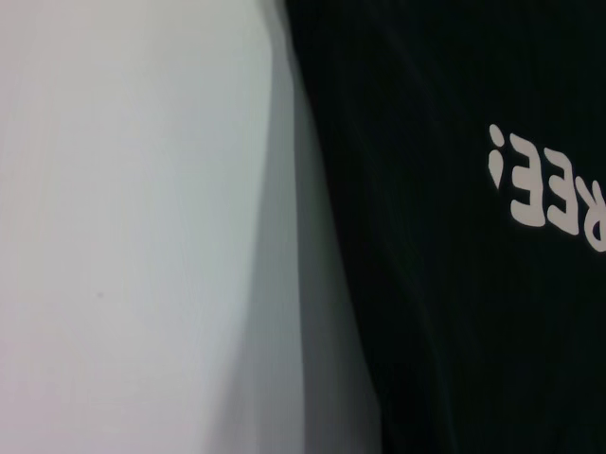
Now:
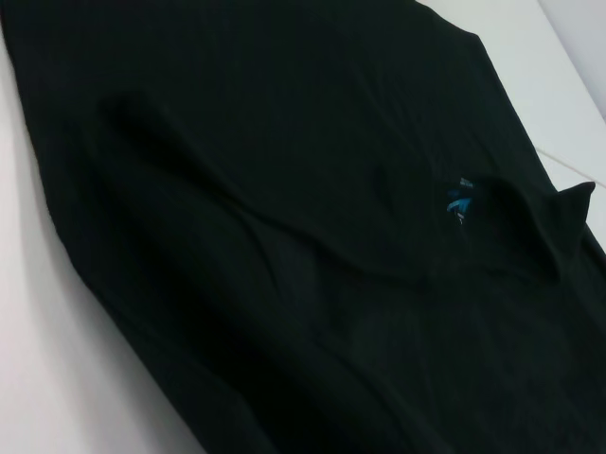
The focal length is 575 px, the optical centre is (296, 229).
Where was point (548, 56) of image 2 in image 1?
out of view
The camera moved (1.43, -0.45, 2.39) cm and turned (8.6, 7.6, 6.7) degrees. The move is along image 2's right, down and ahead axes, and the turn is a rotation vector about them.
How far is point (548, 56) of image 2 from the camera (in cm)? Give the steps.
Match in image 1: out of view, so can't triangulate
Depth ~ 81.7 cm
